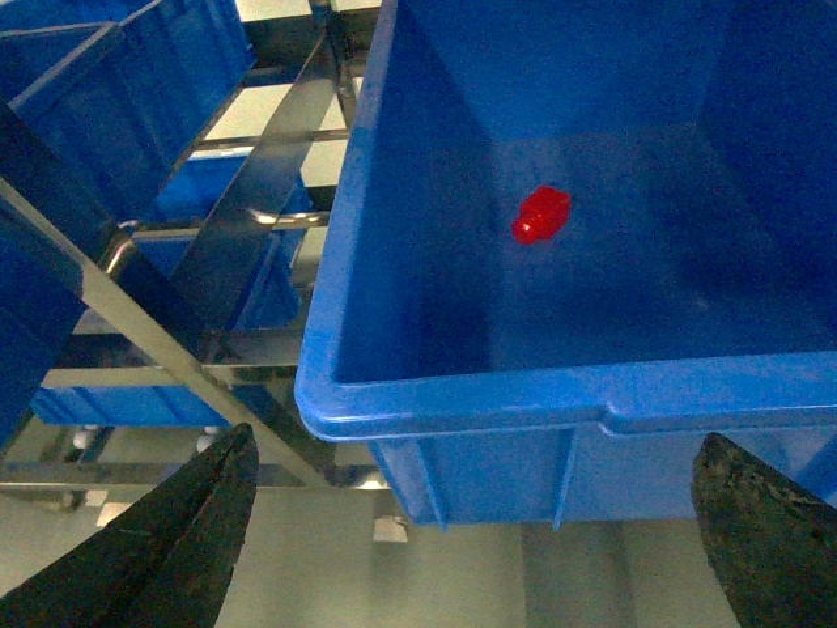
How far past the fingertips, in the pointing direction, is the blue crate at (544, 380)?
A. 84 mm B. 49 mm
A
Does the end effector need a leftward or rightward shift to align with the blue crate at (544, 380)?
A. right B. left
A
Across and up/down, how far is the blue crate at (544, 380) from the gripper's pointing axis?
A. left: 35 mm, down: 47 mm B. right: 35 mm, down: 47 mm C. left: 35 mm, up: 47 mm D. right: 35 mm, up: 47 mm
B
